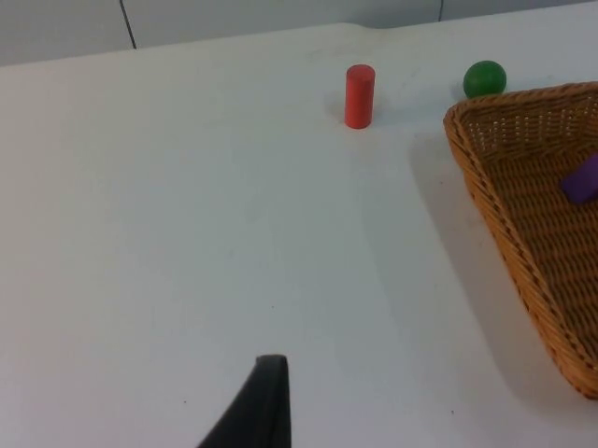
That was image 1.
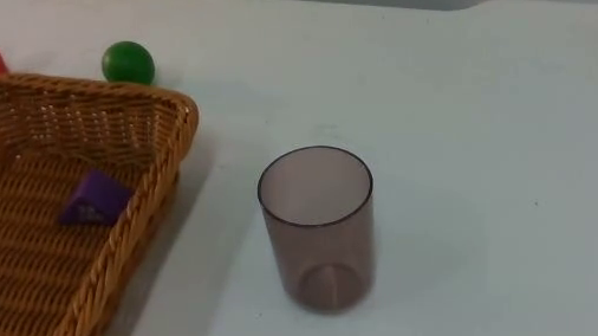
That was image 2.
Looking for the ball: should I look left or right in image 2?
Left

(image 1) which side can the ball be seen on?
Right

